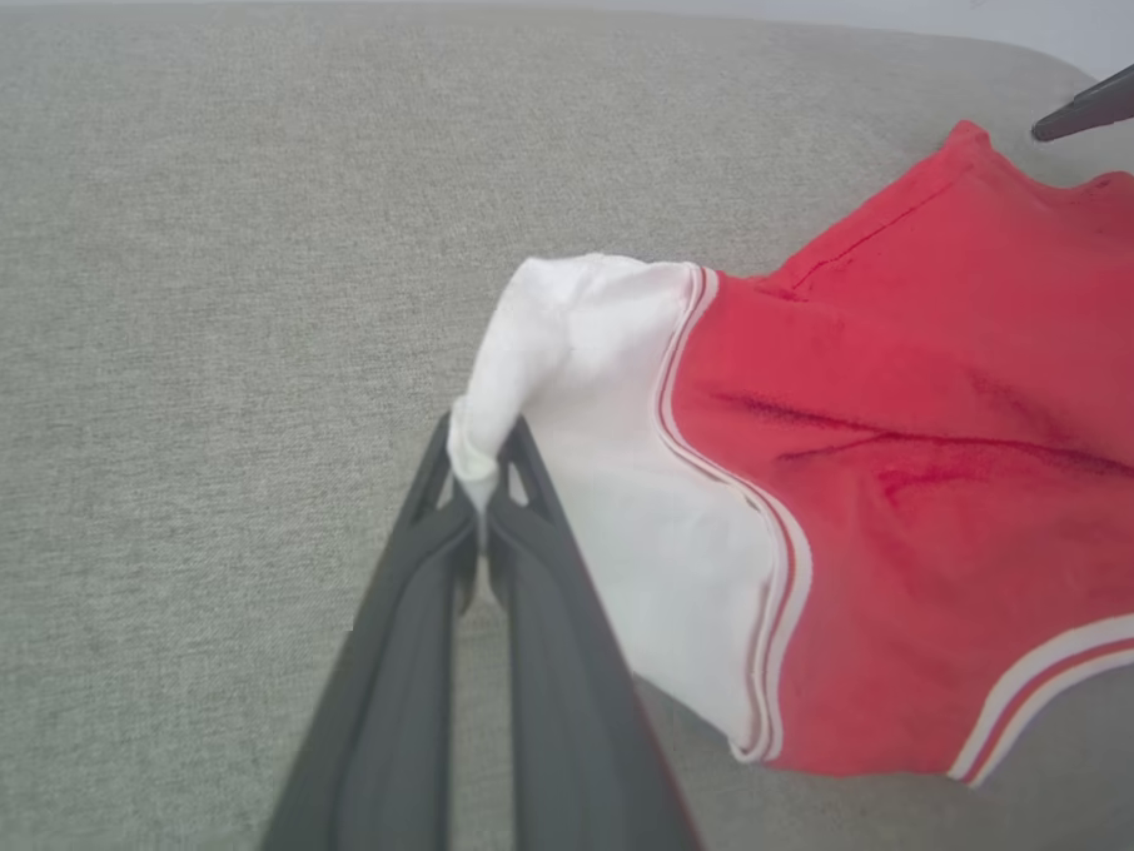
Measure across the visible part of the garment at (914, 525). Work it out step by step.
Actual size ≈ 21.1 cm
Endpoints: (823, 236), (992, 769)
Size in pixels = √((992 - 823)² + (769 - 236)²) = 559 px
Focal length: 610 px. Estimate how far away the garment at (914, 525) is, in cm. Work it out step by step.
Distance from the camera = focal length × actual size / size in pixels = 610 × 21.1 / 559 = 23.0 cm
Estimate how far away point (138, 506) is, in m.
0.177
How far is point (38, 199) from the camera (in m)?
0.234
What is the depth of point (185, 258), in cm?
22.6
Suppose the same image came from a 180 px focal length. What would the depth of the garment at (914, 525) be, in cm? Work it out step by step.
Distance from the camera = focal length × actual size / size in pixels = 180 × 21.1 / 559 = 6.8 cm
